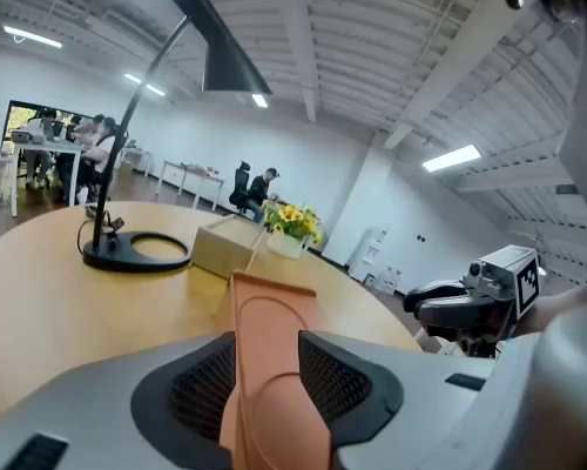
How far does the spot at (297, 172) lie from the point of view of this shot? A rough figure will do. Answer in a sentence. The depth is 13 feet.
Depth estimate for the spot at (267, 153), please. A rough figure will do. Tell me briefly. 13 feet.
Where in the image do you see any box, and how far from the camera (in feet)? (225, 249), 1 foot
